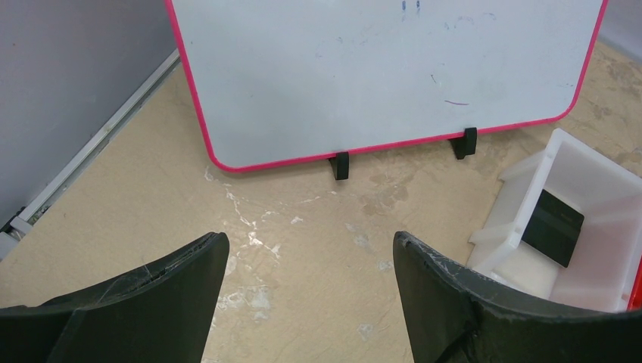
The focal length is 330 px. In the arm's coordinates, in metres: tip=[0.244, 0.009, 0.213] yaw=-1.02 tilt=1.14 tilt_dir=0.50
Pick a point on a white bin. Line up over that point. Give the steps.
White bin: at (569, 170)
Spot straight below the gripper: (294, 267)
Offset right in the image ~ 0.291 m
Offset up in the image ~ 0.099 m
Image right, in the arm's axes = (cos(yaw), sin(yaw)) = (cos(-1.02), sin(-1.02)) = (0.523, -0.852)
Image up, in the arm's axes = (-sin(yaw), cos(yaw)) = (0.852, 0.523)
Move = offset right * image right + offset up * image up = 0.291 * (0.523, -0.852) + 0.099 * (0.852, 0.523) = (0.237, -0.196) m
New position = tip + move = (0.244, 0.009) + (0.237, -0.196) = (0.481, -0.187) m
Distance to move = sqrt(0.237**2 + (-0.196)**2) = 0.308 m
Lined up before the move (within 0.02 m)? 0.308 >= 0.02, so no
